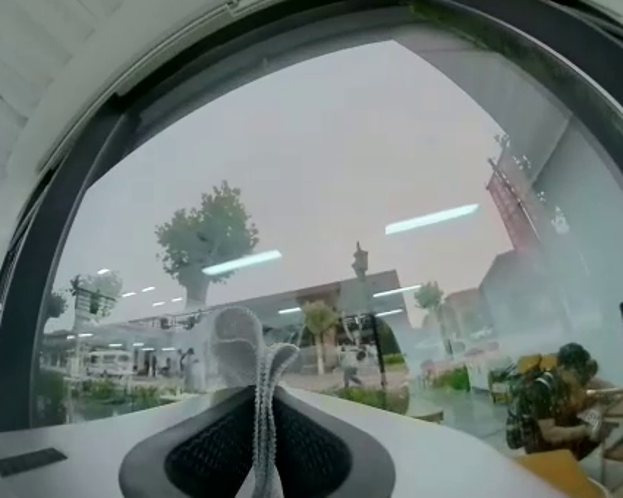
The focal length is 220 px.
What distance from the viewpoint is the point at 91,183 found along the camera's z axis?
0.655 metres

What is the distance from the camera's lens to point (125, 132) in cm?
88.1

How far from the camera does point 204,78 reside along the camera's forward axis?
2.970ft

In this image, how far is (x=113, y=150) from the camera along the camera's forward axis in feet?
2.614

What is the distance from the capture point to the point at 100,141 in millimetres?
725

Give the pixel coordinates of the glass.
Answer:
(364, 179)

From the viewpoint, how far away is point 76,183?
23.11 inches

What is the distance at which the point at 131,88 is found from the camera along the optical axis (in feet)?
2.733

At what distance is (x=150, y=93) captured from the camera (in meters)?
0.884

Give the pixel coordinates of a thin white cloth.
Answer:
(239, 339)

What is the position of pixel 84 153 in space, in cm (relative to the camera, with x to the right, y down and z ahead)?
(-96.3, -46.8, 63.4)
